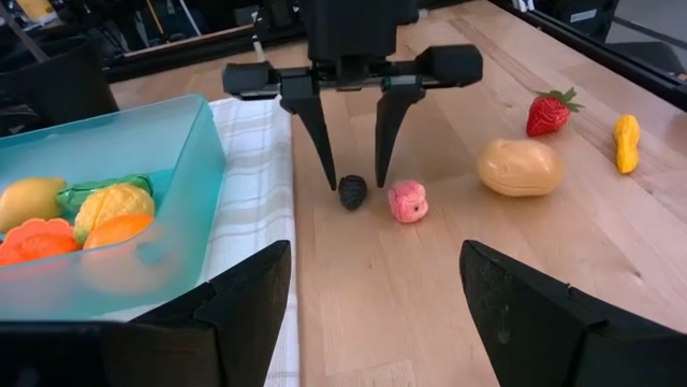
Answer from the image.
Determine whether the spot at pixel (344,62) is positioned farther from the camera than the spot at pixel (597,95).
no

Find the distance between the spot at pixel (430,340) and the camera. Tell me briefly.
Close to 190 mm.

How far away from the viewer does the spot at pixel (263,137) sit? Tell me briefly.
373 mm, roughly.

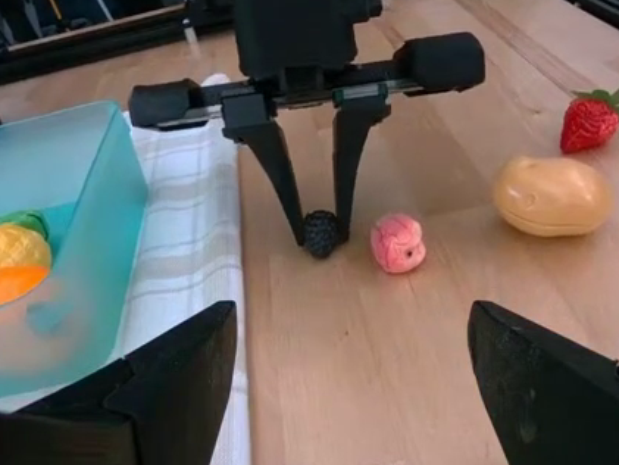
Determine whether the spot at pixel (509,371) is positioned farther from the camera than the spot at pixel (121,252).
no

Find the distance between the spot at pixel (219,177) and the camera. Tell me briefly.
Close to 338 mm.

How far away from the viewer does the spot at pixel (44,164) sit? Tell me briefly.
345 mm, roughly.

